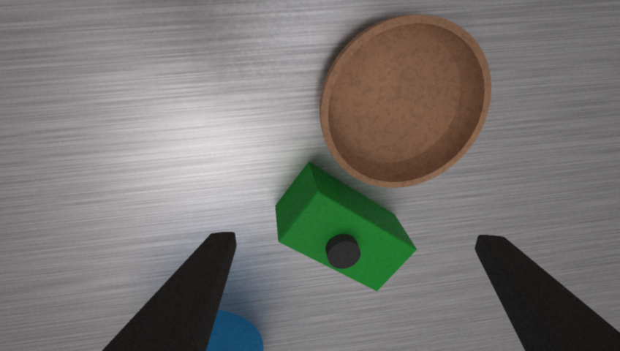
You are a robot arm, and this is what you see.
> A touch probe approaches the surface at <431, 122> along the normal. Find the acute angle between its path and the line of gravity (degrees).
0 deg.
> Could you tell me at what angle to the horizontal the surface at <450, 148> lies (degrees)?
81 deg.
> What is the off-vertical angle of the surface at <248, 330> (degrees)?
1 deg.
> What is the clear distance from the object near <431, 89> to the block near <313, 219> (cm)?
1cm.
